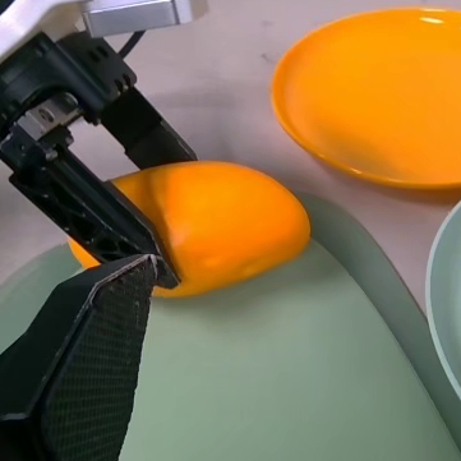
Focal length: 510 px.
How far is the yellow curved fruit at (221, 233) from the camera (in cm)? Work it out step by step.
Physical span ≈ 5.6 cm
Edges: (197, 160), (237, 280)
Span in the image = √((237 - 197)² + (280 - 160)²) = 126 px
Distance from the camera = focal length · physical span / span in the image = 510 · 5.6 / 126 = 22.7 cm
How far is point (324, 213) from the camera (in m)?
0.278
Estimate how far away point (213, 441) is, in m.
0.206
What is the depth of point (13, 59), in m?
0.174
